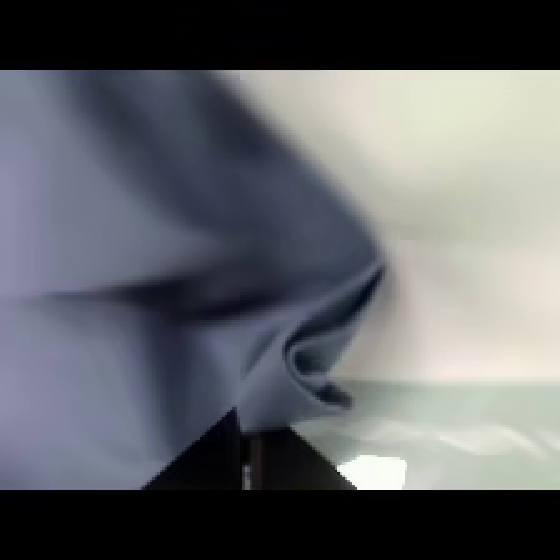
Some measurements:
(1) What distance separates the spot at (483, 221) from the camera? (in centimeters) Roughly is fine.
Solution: That's 15 centimeters.
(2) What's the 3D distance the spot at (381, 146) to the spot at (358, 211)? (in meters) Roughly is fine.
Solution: Roughly 0.02 meters.
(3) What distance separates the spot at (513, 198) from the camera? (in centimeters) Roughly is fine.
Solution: 15 centimeters from the camera.
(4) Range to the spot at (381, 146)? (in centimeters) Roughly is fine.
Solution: Maybe 16 centimeters.
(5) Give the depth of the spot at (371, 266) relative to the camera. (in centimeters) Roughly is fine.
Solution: Roughly 18 centimeters from the viewpoint.
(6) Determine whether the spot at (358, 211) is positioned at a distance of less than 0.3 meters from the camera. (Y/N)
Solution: Y
